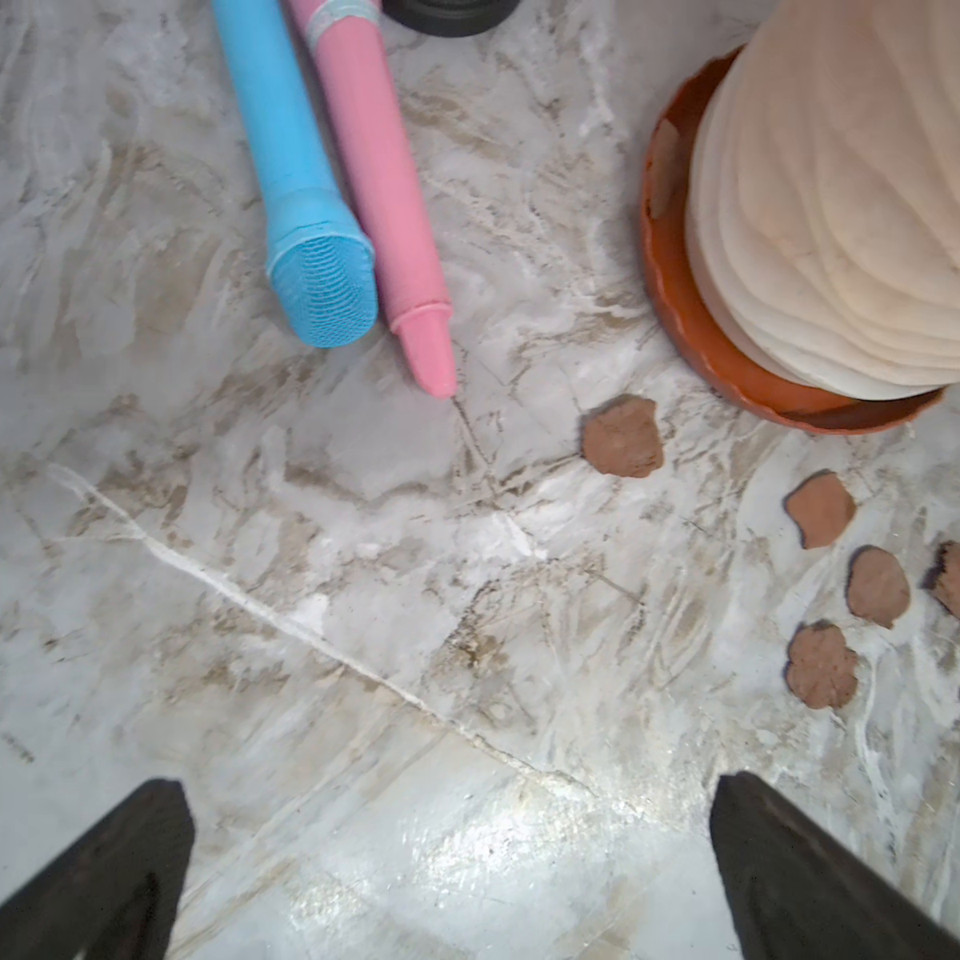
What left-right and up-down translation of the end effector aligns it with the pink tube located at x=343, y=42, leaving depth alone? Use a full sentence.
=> Getting the TCP in line with the pink tube located at x=343, y=42 takes 51 mm left and 153 mm up.
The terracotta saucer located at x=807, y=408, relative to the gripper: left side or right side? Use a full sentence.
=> With respect to the fingers, the terracotta saucer located at x=807, y=408 is located on the right.
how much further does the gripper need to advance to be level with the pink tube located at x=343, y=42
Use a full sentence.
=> Along where the gripper points, the separation between its tips and the pink tube located at x=343, y=42 is 254 mm.
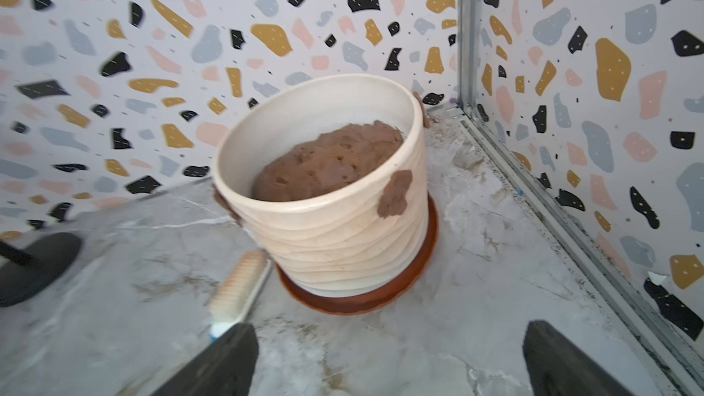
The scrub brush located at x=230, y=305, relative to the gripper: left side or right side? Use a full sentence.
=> With respect to the fingers, the scrub brush located at x=230, y=305 is located on the left.
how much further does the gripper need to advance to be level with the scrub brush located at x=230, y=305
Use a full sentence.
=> Along where the gripper points, the separation between its tips and the scrub brush located at x=230, y=305 is 157 mm.
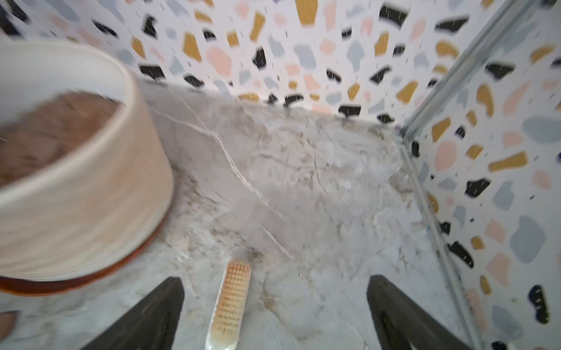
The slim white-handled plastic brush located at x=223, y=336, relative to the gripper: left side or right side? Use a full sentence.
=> With respect to the fingers, the slim white-handled plastic brush located at x=223, y=336 is located on the left.
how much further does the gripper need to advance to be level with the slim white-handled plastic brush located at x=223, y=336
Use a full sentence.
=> Along where the gripper points, the separation between its tips and the slim white-handled plastic brush located at x=223, y=336 is 55 mm.
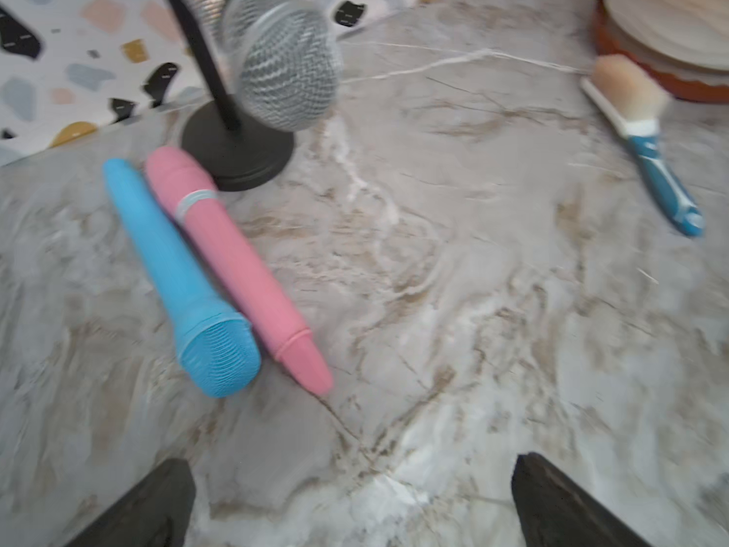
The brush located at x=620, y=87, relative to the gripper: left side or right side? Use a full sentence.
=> With respect to the fingers, the brush located at x=620, y=87 is located on the right.
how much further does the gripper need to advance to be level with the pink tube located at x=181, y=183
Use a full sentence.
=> Along where the gripper points, the separation between its tips and the pink tube located at x=181, y=183 is 201 mm.
